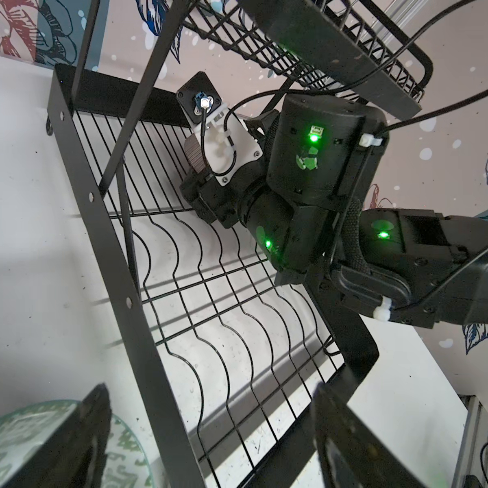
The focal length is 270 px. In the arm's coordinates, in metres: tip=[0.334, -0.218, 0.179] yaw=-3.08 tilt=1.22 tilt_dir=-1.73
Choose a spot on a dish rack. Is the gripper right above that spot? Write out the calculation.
Dish rack: pixel (231, 349)
Where the gripper would land: (119, 431)
Error right in the image ~ 0.124 m
Error up in the image ~ 0.082 m
Image right, in the arm's axes = (cos(yaw), sin(yaw)) = (cos(-3.08), sin(-3.08)) = (-0.998, -0.062)
Image up, in the arm's axes = (-sin(yaw), cos(yaw)) = (0.062, -0.998)
Move = error right * image right + error up * image up = 0.124 * (-0.998, -0.062) + 0.082 * (0.062, -0.998) = (-0.119, -0.090) m
Goal = tip + move = (0.334, -0.218) + (-0.119, -0.090) = (0.215, -0.308) m
Length of the move = sqrt((-0.119)**2 + (-0.090)**2) = 0.149 m
Lined up (within 0.02 m)? 0.149 >= 0.02, so no
